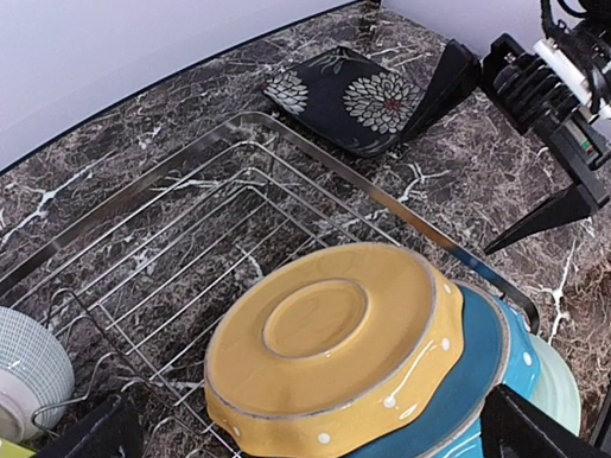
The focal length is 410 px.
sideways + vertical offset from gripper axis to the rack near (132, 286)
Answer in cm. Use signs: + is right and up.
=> (-16.8, -13.4)
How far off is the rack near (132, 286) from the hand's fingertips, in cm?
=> 31.8
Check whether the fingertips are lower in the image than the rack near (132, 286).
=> yes
